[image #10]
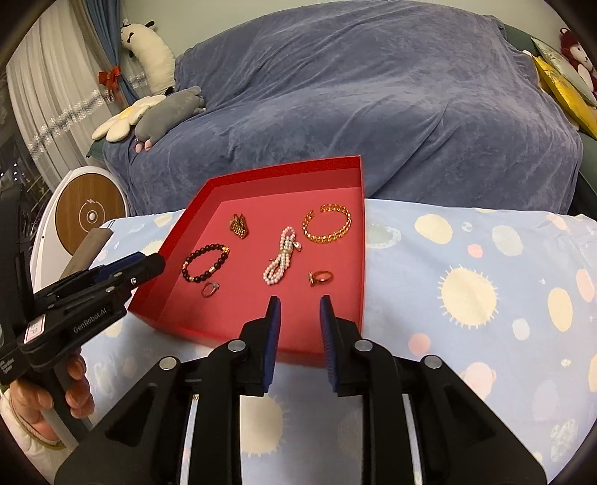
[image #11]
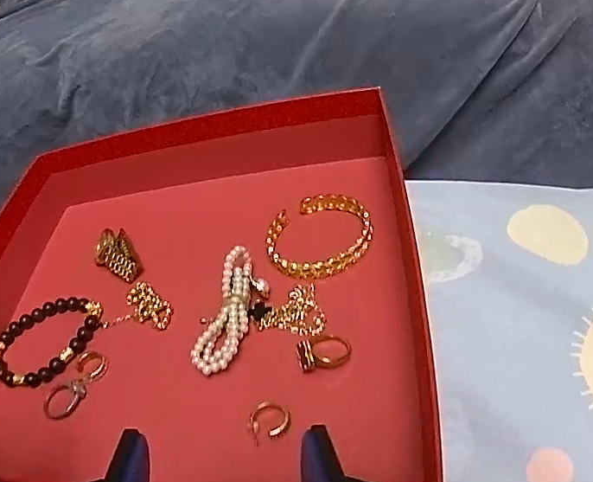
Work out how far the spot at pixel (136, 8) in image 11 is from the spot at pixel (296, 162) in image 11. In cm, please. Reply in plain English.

Roughly 56.3 cm in a straight line.

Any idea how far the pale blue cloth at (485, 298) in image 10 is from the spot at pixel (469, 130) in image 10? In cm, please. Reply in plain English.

58.3 cm or so.

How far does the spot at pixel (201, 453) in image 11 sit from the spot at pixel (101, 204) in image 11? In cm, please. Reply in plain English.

About 21.7 cm, straight-line.

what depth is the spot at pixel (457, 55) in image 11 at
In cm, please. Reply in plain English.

It's roughly 64.6 cm from the lens.

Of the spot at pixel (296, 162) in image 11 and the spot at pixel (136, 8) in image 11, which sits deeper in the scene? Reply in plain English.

It's the spot at pixel (136, 8) in image 11.

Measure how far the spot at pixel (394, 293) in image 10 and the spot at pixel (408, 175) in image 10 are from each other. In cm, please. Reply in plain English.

approx 53.7 cm

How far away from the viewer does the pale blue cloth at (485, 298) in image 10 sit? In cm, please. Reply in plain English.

The pale blue cloth at (485, 298) in image 10 sits about 16.2 cm away.

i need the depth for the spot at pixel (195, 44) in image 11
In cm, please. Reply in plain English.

69.0 cm from the camera.

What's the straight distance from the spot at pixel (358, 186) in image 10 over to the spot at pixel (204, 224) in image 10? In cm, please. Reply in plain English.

About 23.6 cm.

